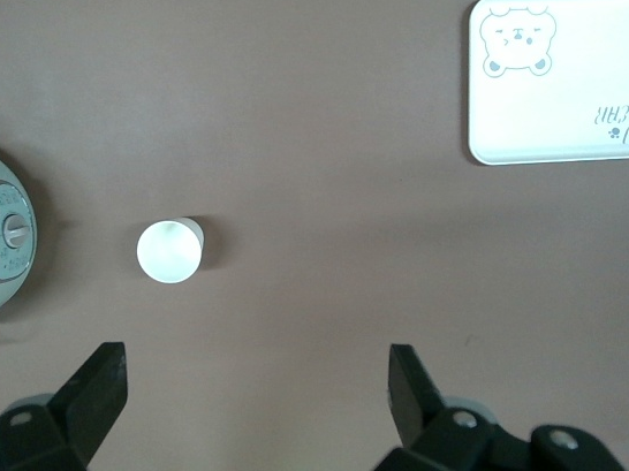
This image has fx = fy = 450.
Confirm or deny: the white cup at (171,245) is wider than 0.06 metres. Yep
